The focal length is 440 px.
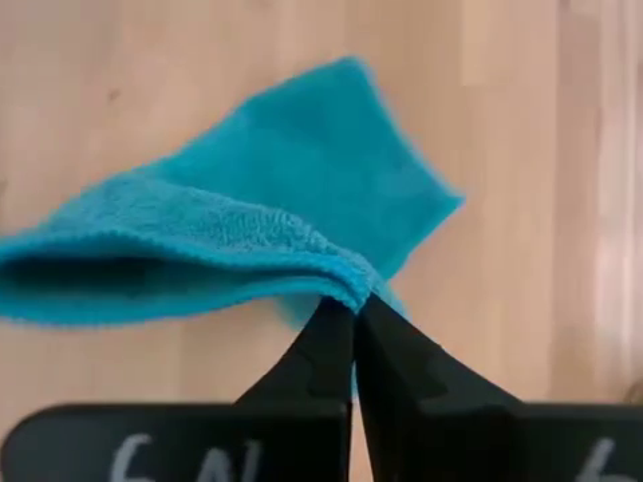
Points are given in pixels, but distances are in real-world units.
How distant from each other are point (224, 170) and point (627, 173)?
0.34m

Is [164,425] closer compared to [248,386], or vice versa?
[164,425]

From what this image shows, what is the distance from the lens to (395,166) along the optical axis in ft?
0.97

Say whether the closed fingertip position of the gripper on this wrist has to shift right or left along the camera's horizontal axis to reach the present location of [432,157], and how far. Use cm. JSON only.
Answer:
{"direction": "right", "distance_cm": 7.0}

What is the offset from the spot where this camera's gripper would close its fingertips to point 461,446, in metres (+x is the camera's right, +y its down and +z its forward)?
(0.007, 0.005, -0.060)

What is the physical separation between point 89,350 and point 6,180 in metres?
0.10

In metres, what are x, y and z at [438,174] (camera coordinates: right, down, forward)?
(0.084, -0.048, 0.313)

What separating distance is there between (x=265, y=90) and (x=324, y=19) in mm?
66

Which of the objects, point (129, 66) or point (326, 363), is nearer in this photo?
point (326, 363)

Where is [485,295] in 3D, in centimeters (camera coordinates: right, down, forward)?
(12.2, 4.0, 32.4)

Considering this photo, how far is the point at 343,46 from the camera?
0.29 meters

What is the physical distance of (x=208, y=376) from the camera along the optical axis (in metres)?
0.26

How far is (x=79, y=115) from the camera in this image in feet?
0.78

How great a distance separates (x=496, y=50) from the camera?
1.093 feet

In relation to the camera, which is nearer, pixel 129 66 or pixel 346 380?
pixel 346 380

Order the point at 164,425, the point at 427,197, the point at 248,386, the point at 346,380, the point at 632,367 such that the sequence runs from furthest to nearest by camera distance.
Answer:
the point at 632,367 > the point at 427,197 > the point at 248,386 > the point at 346,380 > the point at 164,425

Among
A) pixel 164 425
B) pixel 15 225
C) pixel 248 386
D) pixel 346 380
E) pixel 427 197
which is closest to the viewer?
pixel 164 425

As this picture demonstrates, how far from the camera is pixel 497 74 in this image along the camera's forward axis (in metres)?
0.33

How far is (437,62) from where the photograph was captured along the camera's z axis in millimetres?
315

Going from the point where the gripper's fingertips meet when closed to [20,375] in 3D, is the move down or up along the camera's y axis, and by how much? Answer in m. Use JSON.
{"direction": "down", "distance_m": 0.053}

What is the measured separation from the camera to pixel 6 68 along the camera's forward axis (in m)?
0.23

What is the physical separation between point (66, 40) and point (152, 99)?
53 millimetres

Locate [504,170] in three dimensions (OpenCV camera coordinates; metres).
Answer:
(0.139, -0.054, 0.333)

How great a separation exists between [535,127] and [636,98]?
0.399 ft

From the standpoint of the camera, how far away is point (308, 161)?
0.908 feet

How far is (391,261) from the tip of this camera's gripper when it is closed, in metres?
0.19

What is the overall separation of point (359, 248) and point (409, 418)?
0.725 feet
